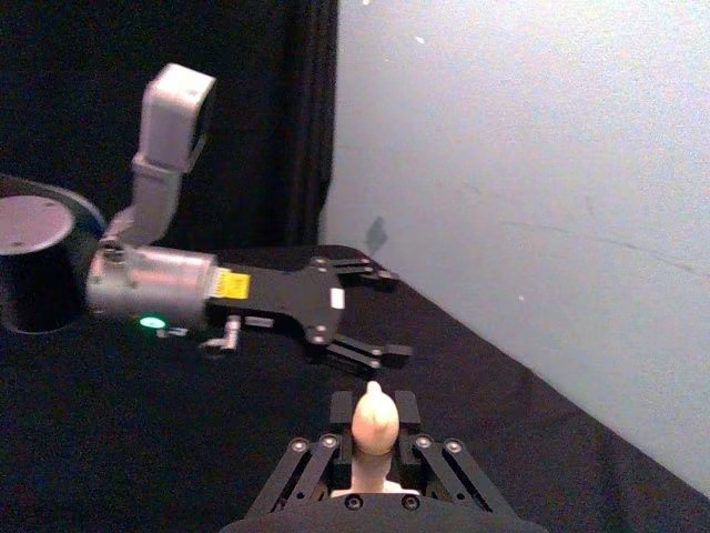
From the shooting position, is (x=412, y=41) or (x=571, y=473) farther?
(x=412, y=41)

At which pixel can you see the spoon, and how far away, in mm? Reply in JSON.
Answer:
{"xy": [374, 420], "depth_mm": 143}

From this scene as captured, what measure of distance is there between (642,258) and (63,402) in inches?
21.34

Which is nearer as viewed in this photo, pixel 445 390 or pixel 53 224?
pixel 53 224

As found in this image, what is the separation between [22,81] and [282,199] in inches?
18.85

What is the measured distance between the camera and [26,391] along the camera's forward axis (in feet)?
1.275

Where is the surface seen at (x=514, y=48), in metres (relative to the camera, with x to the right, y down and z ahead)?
(0.190, -0.256, 0.509)

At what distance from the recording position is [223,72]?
818mm

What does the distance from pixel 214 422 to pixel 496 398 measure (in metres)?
0.283

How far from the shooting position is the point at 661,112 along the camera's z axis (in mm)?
380

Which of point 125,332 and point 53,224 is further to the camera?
point 125,332

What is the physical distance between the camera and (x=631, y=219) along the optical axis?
0.409 meters

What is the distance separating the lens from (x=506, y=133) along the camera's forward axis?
0.529 m

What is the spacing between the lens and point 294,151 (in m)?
0.904

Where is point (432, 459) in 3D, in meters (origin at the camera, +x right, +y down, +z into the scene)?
(0.024, 0.057, 0.130)

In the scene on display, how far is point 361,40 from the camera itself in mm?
795

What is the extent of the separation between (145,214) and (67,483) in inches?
8.24

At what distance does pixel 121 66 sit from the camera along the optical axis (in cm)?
74.4
